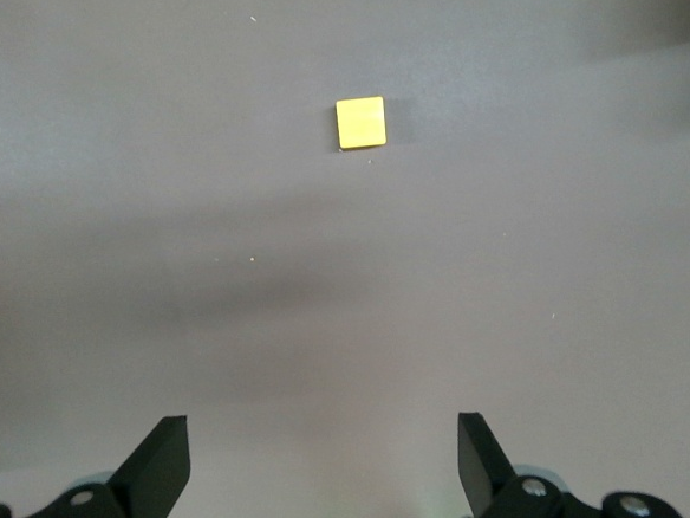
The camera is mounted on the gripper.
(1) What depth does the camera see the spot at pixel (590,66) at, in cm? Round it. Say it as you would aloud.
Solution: fifty centimetres
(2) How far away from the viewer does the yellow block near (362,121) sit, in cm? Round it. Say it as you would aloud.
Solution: forty-nine centimetres
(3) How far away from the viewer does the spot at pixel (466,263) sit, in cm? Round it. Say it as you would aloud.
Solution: fifty-seven centimetres
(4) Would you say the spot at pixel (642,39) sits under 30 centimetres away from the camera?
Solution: no
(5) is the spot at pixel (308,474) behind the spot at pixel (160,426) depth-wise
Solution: yes
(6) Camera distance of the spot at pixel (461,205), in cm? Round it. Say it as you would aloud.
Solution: fifty-five centimetres
